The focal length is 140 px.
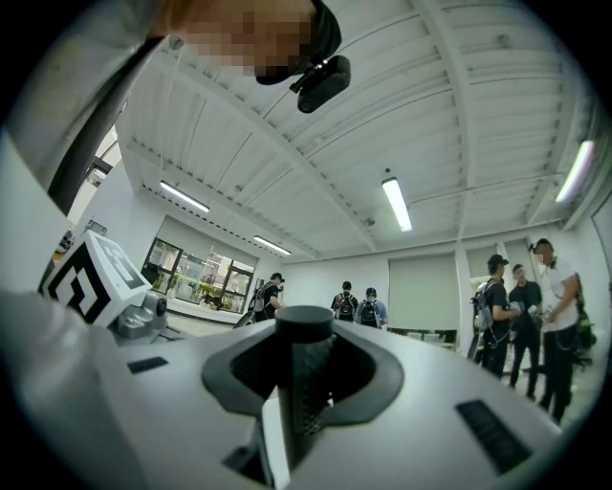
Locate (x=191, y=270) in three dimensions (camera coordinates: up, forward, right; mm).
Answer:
(-725, 3648, -3482)

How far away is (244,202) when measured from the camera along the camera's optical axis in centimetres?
281.6

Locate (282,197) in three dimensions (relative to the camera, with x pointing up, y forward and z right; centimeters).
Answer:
(87.7, 251.2, -45.0)

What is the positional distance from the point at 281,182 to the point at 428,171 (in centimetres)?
214.7

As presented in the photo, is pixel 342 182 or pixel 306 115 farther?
pixel 342 182

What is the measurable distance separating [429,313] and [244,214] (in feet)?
14.69

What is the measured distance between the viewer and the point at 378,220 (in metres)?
2.61

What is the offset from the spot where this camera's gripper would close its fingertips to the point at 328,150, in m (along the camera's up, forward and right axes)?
(1.222, 1.468, 0.263)

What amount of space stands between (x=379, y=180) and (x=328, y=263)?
117.29 inches

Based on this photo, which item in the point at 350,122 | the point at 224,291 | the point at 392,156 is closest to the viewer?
the point at 350,122

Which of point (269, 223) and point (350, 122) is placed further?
point (269, 223)

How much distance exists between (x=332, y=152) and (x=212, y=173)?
2.06m

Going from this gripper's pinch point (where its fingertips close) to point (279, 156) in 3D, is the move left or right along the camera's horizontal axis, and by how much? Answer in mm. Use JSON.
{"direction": "left", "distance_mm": 367}

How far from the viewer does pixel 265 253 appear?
206.53 inches

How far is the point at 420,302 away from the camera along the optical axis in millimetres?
2514

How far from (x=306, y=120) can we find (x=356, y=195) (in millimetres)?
1323

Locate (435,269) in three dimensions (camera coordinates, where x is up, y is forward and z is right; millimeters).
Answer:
(-506, 2541, 2800)

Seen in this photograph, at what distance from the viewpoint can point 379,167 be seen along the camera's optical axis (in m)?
1.64

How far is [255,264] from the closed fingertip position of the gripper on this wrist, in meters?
5.42

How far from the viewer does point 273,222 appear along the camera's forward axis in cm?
336.6

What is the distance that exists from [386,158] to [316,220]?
1.78 metres

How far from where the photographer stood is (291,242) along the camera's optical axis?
3.85 meters

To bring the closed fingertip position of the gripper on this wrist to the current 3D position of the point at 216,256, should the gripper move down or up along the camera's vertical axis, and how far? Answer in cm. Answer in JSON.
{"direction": "down", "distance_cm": 29.3}

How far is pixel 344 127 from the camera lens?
1.27 meters

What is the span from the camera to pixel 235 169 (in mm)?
2034

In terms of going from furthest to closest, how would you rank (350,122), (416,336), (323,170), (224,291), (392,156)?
(224,291)
(416,336)
(323,170)
(392,156)
(350,122)
